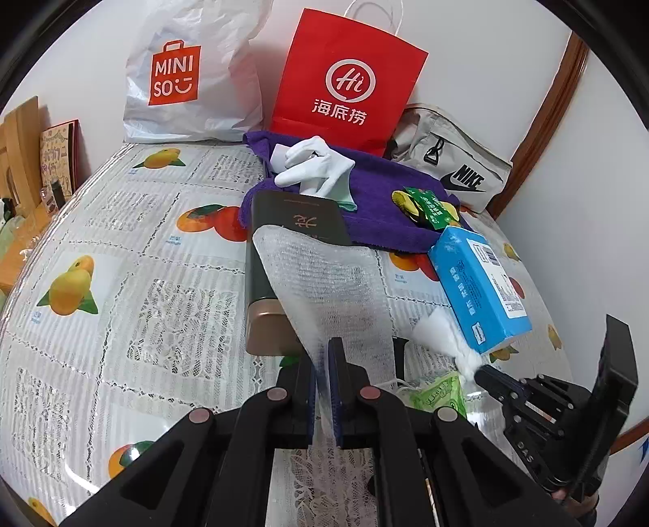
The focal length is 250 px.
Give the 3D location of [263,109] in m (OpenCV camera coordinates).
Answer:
(-0.108, -0.327, 0.382)

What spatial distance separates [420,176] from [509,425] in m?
0.45

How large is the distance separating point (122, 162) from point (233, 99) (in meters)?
0.20

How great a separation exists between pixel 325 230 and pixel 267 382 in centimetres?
12.1

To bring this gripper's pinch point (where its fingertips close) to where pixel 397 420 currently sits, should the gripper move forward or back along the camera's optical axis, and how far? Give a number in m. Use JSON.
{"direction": "back", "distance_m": 0.068}

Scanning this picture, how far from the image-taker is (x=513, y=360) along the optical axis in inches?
10.02

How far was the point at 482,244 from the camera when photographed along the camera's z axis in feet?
0.93

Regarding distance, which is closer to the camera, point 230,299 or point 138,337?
point 138,337

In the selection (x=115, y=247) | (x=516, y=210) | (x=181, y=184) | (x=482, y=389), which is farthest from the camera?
(x=516, y=210)

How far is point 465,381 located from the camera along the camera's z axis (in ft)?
0.69

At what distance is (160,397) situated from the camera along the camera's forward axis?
130mm

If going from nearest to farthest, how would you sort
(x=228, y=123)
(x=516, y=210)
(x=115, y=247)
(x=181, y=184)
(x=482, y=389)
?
(x=115, y=247)
(x=482, y=389)
(x=181, y=184)
(x=228, y=123)
(x=516, y=210)

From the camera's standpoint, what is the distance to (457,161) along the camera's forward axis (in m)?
0.43

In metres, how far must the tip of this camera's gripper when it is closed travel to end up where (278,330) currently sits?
0.03

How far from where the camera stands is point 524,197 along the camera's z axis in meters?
0.57

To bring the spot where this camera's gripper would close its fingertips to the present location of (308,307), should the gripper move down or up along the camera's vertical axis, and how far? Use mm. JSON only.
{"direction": "up", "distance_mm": 22}

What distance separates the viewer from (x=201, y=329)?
0.565ft

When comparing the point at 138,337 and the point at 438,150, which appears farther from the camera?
the point at 438,150

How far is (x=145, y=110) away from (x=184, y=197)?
0.21 meters

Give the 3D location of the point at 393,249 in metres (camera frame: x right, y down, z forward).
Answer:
(0.091, -0.040, 0.303)

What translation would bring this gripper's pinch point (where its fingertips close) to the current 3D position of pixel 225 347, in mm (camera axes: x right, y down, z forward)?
(-70, 14, 40)

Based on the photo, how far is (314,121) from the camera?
0.38 meters

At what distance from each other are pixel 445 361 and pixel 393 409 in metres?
0.19

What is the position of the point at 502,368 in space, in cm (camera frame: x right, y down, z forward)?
(22.8, 10.9, 23.7)

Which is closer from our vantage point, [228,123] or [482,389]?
[482,389]

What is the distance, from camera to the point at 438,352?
22.8 cm

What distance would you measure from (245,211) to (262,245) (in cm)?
13.4
